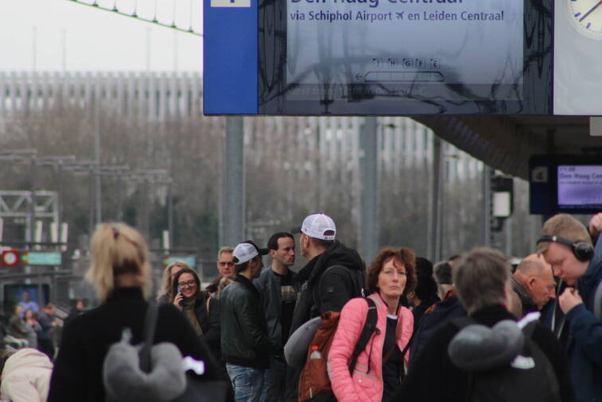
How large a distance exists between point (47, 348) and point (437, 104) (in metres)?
44.9

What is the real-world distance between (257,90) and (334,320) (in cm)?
354

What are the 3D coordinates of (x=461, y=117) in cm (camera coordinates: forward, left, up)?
(3319, -205, 107)

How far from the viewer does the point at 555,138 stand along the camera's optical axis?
163 ft

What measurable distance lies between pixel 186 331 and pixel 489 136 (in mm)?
33164

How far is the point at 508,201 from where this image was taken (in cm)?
7732

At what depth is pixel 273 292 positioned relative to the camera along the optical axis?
1985 centimetres

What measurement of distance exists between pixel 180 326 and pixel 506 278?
3.93 feet

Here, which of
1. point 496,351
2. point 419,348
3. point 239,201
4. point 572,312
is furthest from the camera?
point 239,201

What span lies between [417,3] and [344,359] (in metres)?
4.54

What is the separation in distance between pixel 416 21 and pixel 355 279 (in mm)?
2878

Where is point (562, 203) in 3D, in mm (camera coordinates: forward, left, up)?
(43900, -4437, -41)

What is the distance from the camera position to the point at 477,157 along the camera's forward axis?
171ft

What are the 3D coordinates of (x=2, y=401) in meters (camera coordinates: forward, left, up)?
(14.27, 1.64, -1.10)

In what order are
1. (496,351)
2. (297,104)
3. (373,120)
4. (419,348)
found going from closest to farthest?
(496,351), (419,348), (297,104), (373,120)

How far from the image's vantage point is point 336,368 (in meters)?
15.2

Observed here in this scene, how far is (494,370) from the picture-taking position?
9.04 metres

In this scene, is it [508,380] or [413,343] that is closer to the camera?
[508,380]

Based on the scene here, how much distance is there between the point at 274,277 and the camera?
19820 mm

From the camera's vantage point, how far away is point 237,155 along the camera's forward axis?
2830 cm

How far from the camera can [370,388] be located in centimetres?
1549

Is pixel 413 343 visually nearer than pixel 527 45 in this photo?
Yes
